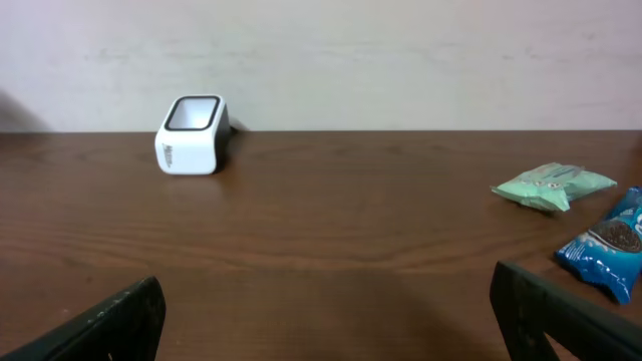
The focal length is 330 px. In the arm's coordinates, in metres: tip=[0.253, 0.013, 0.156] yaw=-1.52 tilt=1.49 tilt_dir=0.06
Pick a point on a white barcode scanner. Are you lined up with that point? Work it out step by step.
White barcode scanner: pixel (195, 131)
Spot straight below the gripper: below the image
Gap right in the image: about -0.175 m
Gap up in the image: about 0.356 m
Image right, in the arm's axes = (cos(yaw), sin(yaw)) = (cos(-1.52), sin(-1.52)) = (0.051, -0.999)
Image up, in the arm's axes = (-sin(yaw), cos(yaw)) = (0.999, 0.051)
Move = gap right * image right + gap up * image up = -0.175 * (0.051, -0.999) + 0.356 * (0.999, 0.051) = (0.347, 0.193) m
Goal = tip + move = (0.253, 0.013) + (0.347, 0.193) = (0.600, 0.206) m
Length of the move = sqrt(0.347^2 + 0.193^2) = 0.397 m
Lined up (within 0.02 m)? 0.397 >= 0.02, so no
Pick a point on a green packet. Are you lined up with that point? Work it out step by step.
Green packet: pixel (556, 184)
Spot straight below the gripper: below the image
Gap right in the image: about 0.268 m
Gap up in the image: about 0.257 m
Image right, in the arm's axes = (cos(yaw), sin(yaw)) = (cos(-1.52), sin(-1.52)) = (0.051, -0.999)
Image up, in the arm's axes = (-sin(yaw), cos(yaw)) = (0.999, 0.051)
Move = gap right * image right + gap up * image up = 0.268 * (0.051, -0.999) + 0.257 * (0.999, 0.051) = (0.270, -0.255) m
Goal = tip + move = (0.253, 0.013) + (0.270, -0.255) = (0.523, -0.242) m
Length of the move = sqrt(0.270^2 + (-0.255)^2) = 0.371 m
Lined up (within 0.02 m)? 0.371 >= 0.02, so no
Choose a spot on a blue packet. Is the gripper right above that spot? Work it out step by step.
Blue packet: pixel (603, 254)
Spot straight below the gripper: below the image
Gap right in the image: about 0.252 m
Gap up in the image: about 0.156 m
Image right, in the arm's axes = (cos(yaw), sin(yaw)) = (cos(-1.52), sin(-1.52)) = (0.051, -0.999)
Image up, in the arm's axes = (-sin(yaw), cos(yaw)) = (0.999, 0.051)
Move = gap right * image right + gap up * image up = 0.252 * (0.051, -0.999) + 0.156 * (0.999, 0.051) = (0.169, -0.244) m
Goal = tip + move = (0.253, 0.013) + (0.169, -0.244) = (0.422, -0.231) m
Length of the move = sqrt(0.169^2 + (-0.244)^2) = 0.297 m
Lined up (within 0.02 m)? 0.297 >= 0.02, so no
